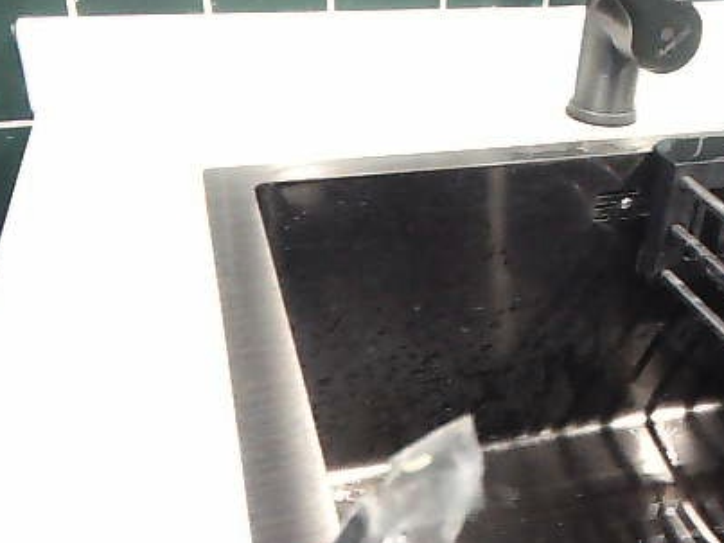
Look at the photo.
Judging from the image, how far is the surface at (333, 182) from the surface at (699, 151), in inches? About 8.6 inches.
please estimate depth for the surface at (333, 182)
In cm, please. About 43.2 centimetres.
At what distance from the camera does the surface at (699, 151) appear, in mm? About 462 millimetres.
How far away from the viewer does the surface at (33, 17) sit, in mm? About 500 millimetres.
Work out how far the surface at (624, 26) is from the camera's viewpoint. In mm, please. About 443 millimetres.
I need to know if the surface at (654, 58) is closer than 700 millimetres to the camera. Yes.
